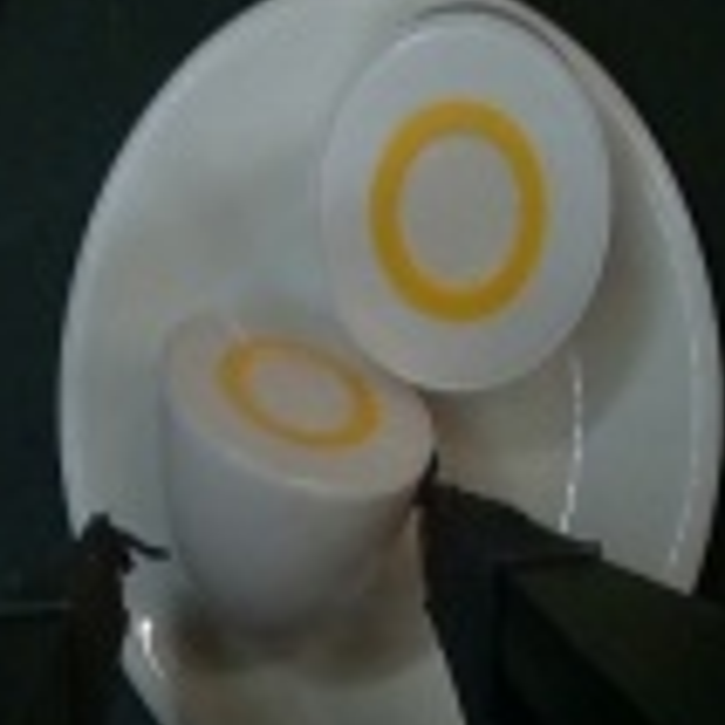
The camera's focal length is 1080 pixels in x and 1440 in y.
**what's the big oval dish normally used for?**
serving or holding food

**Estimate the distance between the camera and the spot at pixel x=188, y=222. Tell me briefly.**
16.0 cm from the camera.

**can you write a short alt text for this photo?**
two white pieces with yellow rings on a white dish, with dark gripper fingers reaching in.

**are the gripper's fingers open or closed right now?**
they're open, spread apart on either side of a white rounded object.

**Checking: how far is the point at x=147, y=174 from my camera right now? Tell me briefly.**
Its depth is about 15.9 cm.

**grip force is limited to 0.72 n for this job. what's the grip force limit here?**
0.72 n

